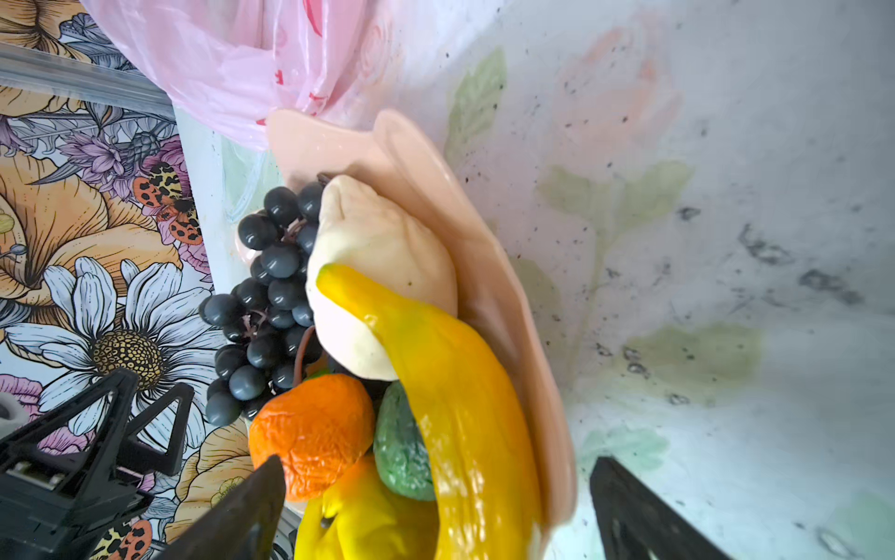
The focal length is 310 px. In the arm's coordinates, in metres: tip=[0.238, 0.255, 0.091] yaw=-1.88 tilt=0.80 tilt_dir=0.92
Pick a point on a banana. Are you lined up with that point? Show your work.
Banana: pixel (445, 388)
Spot straight below the gripper: (434, 476)
Error right in the picture ~ 0.001 m
Error up in the picture ~ 0.026 m
Picture right, in the arm's axes = (cos(yaw), sin(yaw)) = (cos(-1.88), sin(-1.88)) = (-0.304, -0.953)
Picture up, in the arm's axes = (-sin(yaw), cos(yaw)) = (0.953, -0.304)
Move = error right * picture right + error up * picture up = 0.001 * (-0.304, -0.953) + 0.026 * (0.953, -0.304) = (0.024, -0.009) m
Goal = tip + move = (0.238, 0.255) + (0.024, -0.009) = (0.262, 0.246) m
Length of the move = sqrt(0.024**2 + (-0.009)**2) = 0.026 m
Lined up (within 0.02 m)? 0.026 >= 0.02, so no
